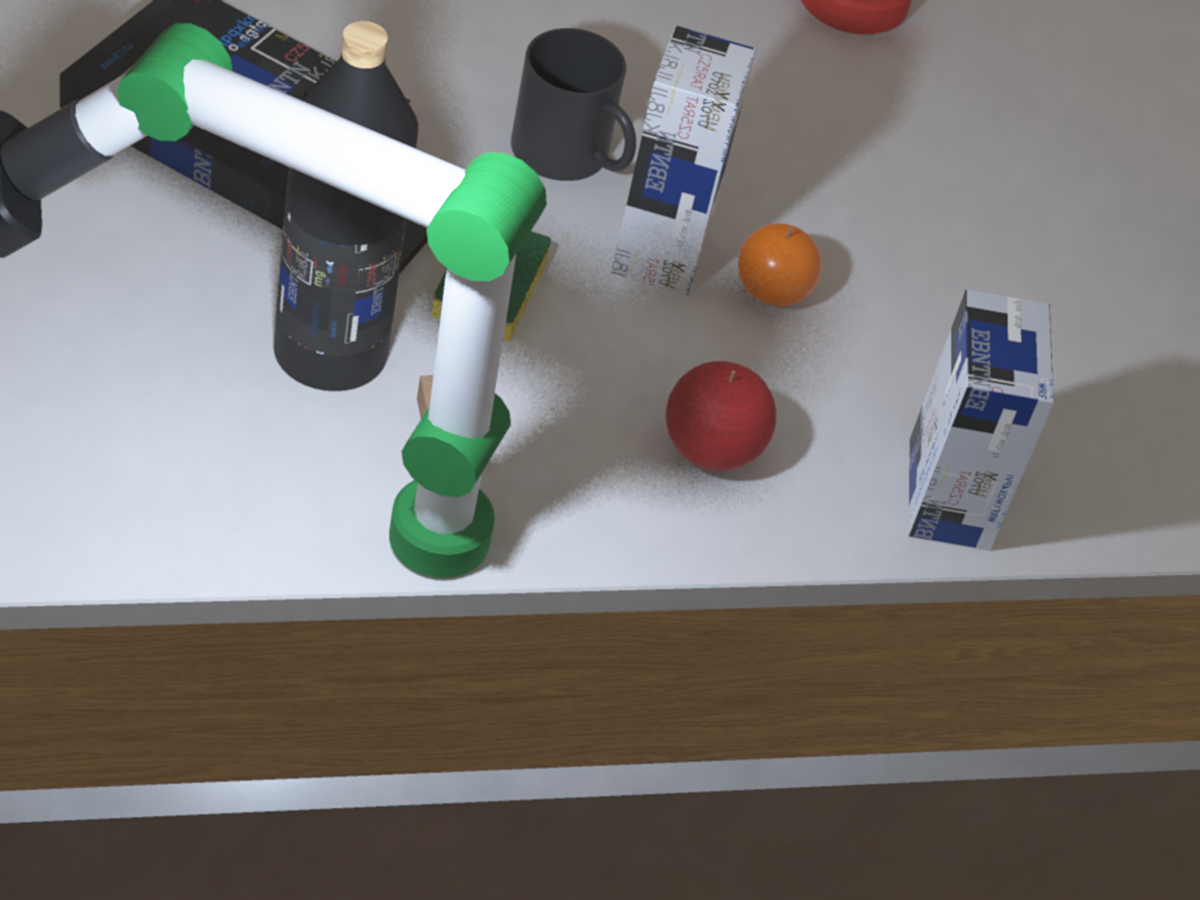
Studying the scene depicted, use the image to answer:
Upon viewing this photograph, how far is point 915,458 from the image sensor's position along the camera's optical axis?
1.930 m

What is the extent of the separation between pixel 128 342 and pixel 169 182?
0.589ft

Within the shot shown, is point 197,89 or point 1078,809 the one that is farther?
point 197,89

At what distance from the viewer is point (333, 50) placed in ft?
7.107

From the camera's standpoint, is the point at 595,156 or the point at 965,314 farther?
the point at 595,156

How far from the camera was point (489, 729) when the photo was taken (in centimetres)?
276.5

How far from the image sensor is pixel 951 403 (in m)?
1.824

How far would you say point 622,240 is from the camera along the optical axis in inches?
79.14

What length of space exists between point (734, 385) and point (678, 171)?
18.6 centimetres

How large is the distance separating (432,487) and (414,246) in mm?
331

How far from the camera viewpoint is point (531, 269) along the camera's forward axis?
199.0 centimetres

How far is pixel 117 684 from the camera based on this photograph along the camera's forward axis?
8.950 feet

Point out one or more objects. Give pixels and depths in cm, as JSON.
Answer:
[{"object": "bottle", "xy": [343, 236], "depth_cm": 178.8}]

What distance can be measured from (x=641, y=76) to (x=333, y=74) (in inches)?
20.99

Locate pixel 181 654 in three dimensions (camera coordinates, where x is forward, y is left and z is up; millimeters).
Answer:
(2767, 458, -224)

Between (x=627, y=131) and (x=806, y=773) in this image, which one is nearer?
(x=806, y=773)

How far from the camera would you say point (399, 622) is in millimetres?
2841

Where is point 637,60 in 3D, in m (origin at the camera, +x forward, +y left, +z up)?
(2.220, -0.033, 0.342)
